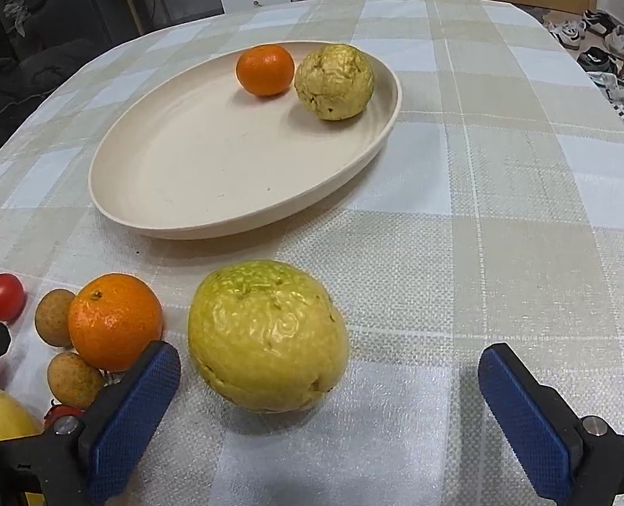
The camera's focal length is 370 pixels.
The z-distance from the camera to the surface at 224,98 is 10.2in.
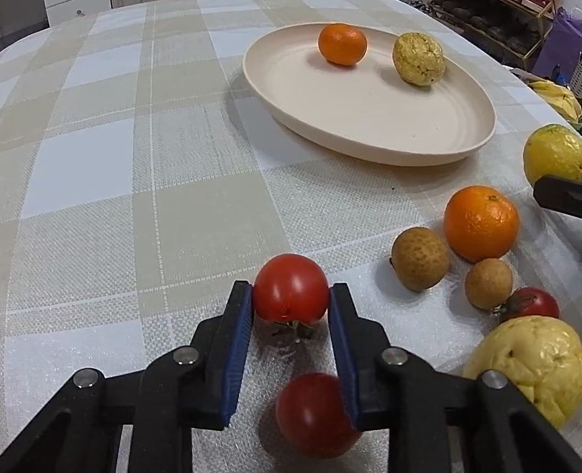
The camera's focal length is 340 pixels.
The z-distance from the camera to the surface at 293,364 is 5.9in.
